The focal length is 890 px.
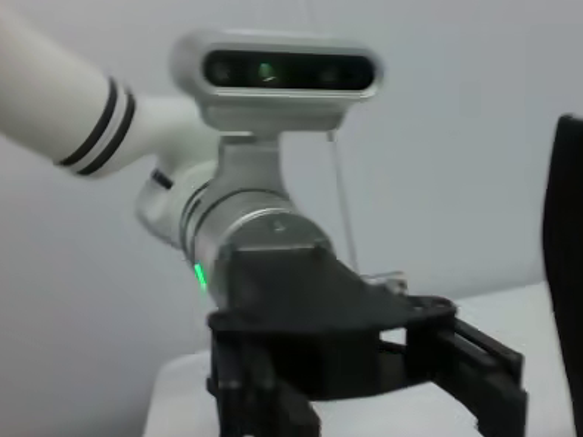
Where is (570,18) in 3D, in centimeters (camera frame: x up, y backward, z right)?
(18.7, -81.7, 26.0)

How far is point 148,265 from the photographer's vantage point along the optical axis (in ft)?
2.690

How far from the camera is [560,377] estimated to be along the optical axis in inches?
24.01

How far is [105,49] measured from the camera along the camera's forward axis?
0.794m

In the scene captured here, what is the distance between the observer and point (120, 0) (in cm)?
78.9

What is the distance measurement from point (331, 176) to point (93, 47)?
238 mm

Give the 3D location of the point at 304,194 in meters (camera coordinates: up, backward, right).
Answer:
(0.022, -0.822, 0.012)

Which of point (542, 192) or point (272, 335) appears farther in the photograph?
point (542, 192)

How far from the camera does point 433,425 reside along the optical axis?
1.874 feet

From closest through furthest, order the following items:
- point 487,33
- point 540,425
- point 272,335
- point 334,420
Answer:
point 272,335 → point 540,425 → point 334,420 → point 487,33

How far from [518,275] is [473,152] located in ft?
0.415

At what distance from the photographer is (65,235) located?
81.1cm

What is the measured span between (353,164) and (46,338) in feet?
1.039

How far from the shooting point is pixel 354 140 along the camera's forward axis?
81.8 cm

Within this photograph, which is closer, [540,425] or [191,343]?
[540,425]

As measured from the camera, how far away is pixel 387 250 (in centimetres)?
83.4

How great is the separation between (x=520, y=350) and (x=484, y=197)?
20.0 cm

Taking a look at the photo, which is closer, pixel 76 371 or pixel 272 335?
pixel 272 335

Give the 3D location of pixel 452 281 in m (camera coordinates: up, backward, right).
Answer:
(-0.060, -0.842, 0.153)

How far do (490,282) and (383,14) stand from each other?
0.272 meters

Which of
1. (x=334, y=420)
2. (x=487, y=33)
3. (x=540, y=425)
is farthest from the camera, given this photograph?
(x=487, y=33)

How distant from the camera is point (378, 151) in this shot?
820mm

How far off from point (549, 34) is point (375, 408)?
1.328ft
